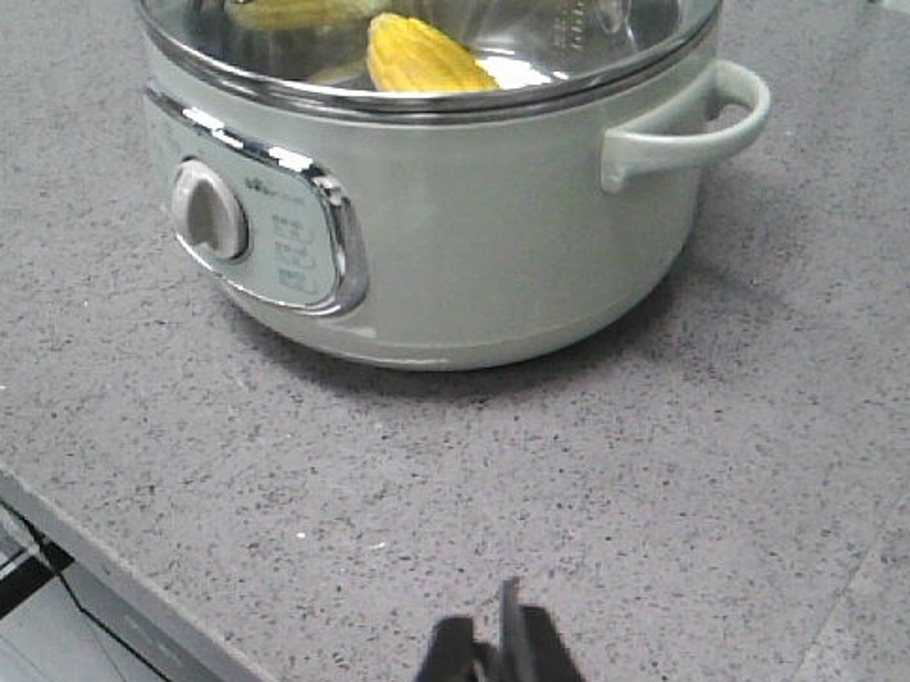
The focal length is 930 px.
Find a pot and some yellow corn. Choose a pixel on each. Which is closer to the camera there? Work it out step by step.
Pot: at (477, 227), depth: about 33.8 cm
Yellow corn: at (411, 55), depth: about 43.2 cm
Comparison: 33.8 < 43.2
Closer to the camera: pot
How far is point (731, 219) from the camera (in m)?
0.498
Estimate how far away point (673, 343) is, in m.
0.433
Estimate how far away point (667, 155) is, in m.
0.324
